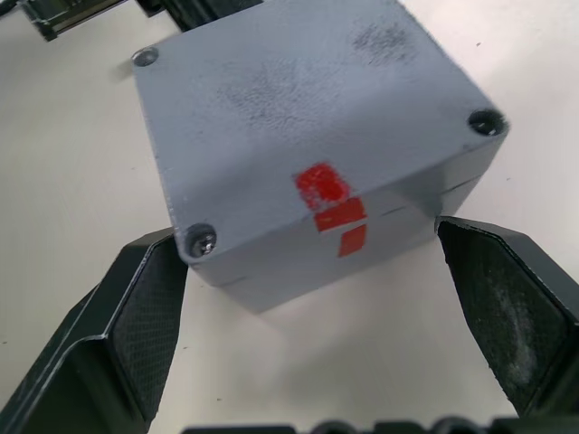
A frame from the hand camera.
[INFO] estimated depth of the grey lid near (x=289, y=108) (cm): 9
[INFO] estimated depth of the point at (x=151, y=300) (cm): 7
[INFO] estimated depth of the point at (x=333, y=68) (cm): 9
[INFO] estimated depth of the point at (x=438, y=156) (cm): 8
